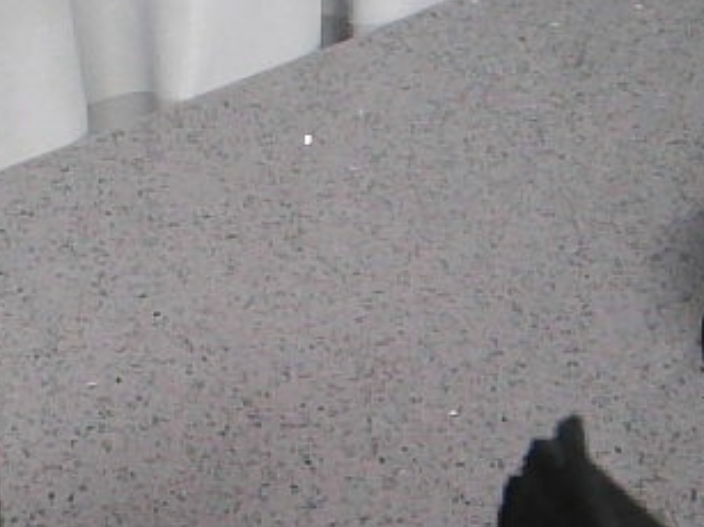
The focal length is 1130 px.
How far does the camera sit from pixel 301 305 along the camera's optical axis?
0.486m

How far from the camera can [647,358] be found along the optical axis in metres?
0.498

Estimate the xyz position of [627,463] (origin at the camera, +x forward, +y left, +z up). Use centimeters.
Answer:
(46.8, -10.9, -7.9)

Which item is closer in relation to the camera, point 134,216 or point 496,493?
point 496,493

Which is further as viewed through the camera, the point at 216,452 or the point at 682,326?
the point at 682,326

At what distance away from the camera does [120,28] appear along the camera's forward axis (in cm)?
50.3

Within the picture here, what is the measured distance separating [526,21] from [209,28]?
0.612 feet

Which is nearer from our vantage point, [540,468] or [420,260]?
[540,468]

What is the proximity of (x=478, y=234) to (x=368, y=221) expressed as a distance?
5.1 cm

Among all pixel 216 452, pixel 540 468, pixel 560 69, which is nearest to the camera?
pixel 540 468

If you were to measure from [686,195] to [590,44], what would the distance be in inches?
4.04

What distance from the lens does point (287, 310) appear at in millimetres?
484

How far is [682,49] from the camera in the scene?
61.4 cm

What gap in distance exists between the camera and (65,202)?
0.497m

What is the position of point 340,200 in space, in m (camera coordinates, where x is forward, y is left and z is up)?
(0.522, 0.005, 0.029)

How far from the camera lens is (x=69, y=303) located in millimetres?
469

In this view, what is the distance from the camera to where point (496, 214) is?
0.531 metres

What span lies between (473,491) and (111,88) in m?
0.249

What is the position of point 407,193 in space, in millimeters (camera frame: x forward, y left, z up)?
(530, -26, 33)

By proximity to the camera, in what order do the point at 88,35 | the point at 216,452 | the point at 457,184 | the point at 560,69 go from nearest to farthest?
the point at 216,452 → the point at 88,35 → the point at 457,184 → the point at 560,69

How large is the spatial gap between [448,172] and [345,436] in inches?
5.84

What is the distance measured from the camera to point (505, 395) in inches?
18.82

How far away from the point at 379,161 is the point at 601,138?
0.375 ft
